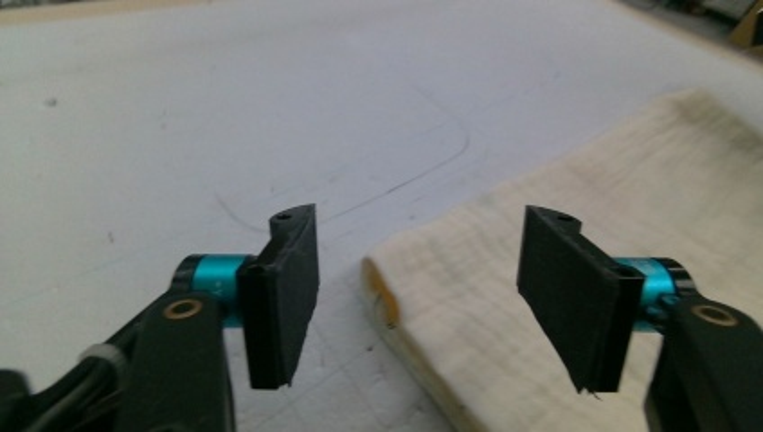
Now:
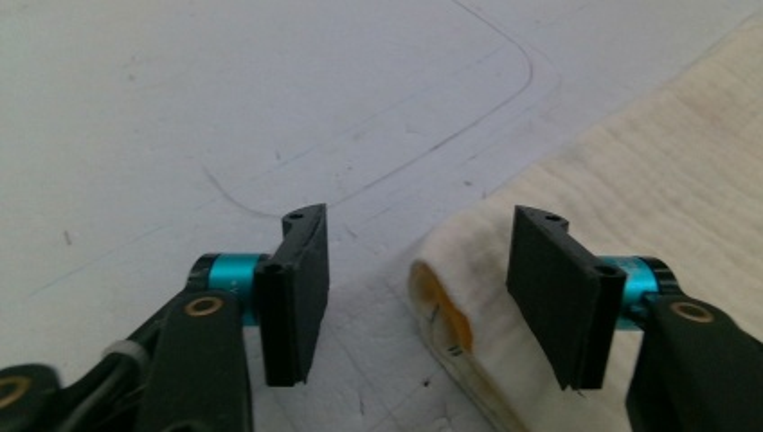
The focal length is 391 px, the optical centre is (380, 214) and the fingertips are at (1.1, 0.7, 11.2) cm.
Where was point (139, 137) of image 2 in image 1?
[167, 170]
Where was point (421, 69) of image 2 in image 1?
[385, 134]
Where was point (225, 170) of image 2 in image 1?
[232, 197]
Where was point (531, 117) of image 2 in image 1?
[463, 174]
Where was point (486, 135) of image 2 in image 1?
[429, 184]
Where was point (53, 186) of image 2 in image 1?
[99, 200]
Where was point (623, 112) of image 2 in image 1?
[527, 173]
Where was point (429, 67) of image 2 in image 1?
[391, 133]
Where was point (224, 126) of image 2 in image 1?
[232, 166]
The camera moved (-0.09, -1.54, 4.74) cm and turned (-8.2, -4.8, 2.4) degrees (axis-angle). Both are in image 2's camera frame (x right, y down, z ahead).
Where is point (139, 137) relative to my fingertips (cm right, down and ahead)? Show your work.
Match in image 1: (167, 170)
Lens distortion: small
Corrected for the turn = (167, 170) rotated by (8.2, 4.8, -2.4) degrees = (200, 123)
Disparity in x = 200 − 139 = 61 px
Pixels from centre = 200 − 380 = -180 px
Depth = (focal length × move right − pixels from centre × move ahead) ÷ disparity = (391 × (-0.09) − (-180) × 4.74) ÷ 61 = (-35.19 − (-853.2)) ÷ 61 = 818.01 ÷ 61 = 13.4 cm
Right of the camera = (x − centre x) × depth ÷ focal length = (139 − 380) × 13.4 ÷ 391 = -8.3 cm
Down from the camera = (y − centre y) × depth ÷ focal length = (137 − 214) × 13.4 ÷ 391 = -2.6 cm
From the fingertips = (right, down, depth) − fingertips = (-8.3, -2.6, 13.4) − (1.1, 0.7, 11.2) = (-9.4, -3.3, 2.2) cm
Is that point where the fingertips would close? no
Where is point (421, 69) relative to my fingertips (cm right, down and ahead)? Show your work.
Match in image 1: (385, 134)
Lens distortion: small, but the point shifts too little to triangulate reliably
Estimated depth ≈ 16.5 cm
Right of the camera = (x − centre x) × depth ÷ focal length = (421 − 380) × 16.5 ÷ 391 = 1.7 cm
Down from the camera = (y − centre y) × depth ÷ focal length = (69 − 214) × 16.5 ÷ 391 = -6.1 cm
From the fingertips = (right, down, depth) − fingertips = (1.7, -6.1, 16.5) − (1.1, 0.7, 11.2) = (0.6, -6.8, 5.3) cm
Is that point where the fingertips would close? no
